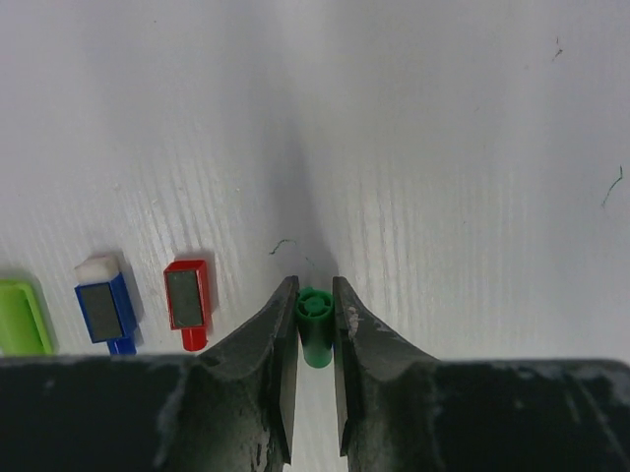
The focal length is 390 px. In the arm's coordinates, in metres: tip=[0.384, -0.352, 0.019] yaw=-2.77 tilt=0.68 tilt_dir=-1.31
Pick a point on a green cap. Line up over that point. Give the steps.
Green cap: pixel (313, 305)
Where the gripper would land: (314, 284)
Offset right in the picture ≈ -0.002 m
Offset up in the picture ≈ 0.000 m
Picture right, in the arm's axes = (cos(yaw), sin(yaw)) = (cos(-2.77), sin(-2.77)) = (-0.932, -0.363)
Picture up, in the arm's axes = (-sin(yaw), cos(yaw)) = (0.363, -0.932)
Move = offset right · picture right + offset up · picture up = -0.002 · (-0.932, -0.363) + 0.000 · (0.363, -0.932) = (0.002, 0.001) m
New position = tip + move = (0.384, -0.352) + (0.002, 0.001) = (0.386, -0.351) m
Length of the move = √(0.002² + 0.001²) = 0.002 m
Lined up already (within 0.02 m)? 0.002 < 0.02, so yes
